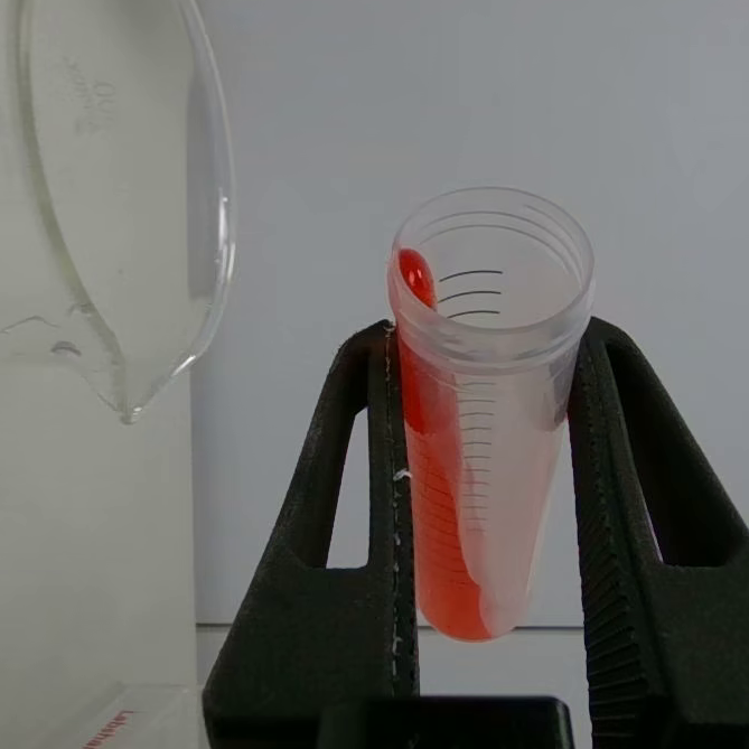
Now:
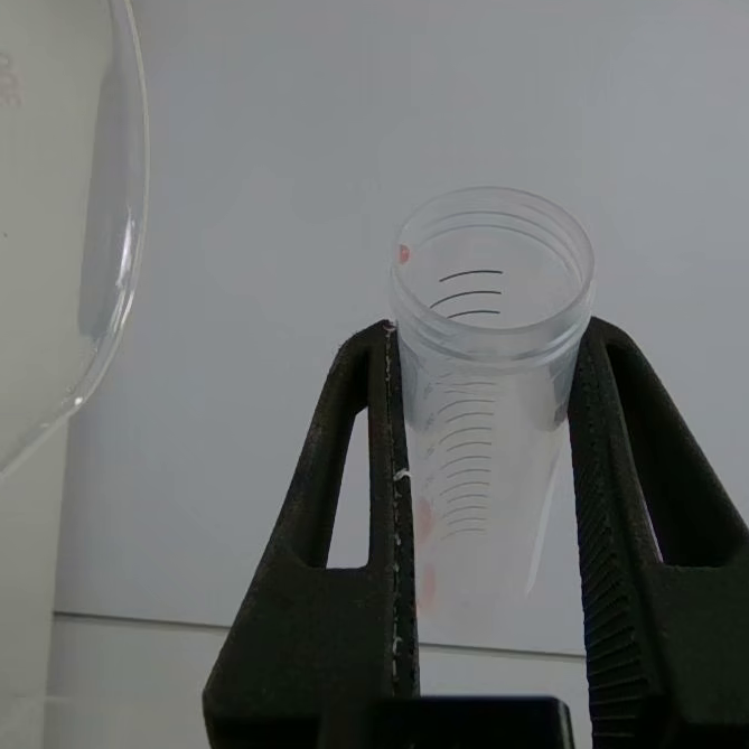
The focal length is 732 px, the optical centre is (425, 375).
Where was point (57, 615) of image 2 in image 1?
[199, 625]
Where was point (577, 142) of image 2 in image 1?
[635, 117]
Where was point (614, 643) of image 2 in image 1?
on the gripper
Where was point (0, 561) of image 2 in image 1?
[146, 569]
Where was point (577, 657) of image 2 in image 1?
hidden
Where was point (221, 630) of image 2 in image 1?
hidden
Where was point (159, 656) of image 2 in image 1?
hidden
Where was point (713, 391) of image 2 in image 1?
out of view
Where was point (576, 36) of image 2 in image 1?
[620, 15]
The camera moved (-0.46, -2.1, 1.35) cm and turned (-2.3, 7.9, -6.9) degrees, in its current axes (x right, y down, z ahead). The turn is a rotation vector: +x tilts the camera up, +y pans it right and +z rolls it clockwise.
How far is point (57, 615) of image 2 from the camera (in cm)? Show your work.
In image 1: (199, 625)
Lens distortion: small
Without the rotation = (199, 625) rotated by (2.3, -7.9, 6.9) degrees = (58, 570)
Shift in y = 570 - 615 = -45 px
Pixels from centre = 570 - 375 = 195 px
Depth = (focal length · move down - pixels from centre · move ahead) / shift = (732 · (-2.1) - 195 · 1.35) / (-45) = (-1537.2 - 263.25) / (-45) = -1800.45 / (-45) = 40.0 cm
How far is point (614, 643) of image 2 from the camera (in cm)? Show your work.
In image 1: it moves with the camera, so can't triangulate
Depth by eye ≈ 10.6 cm
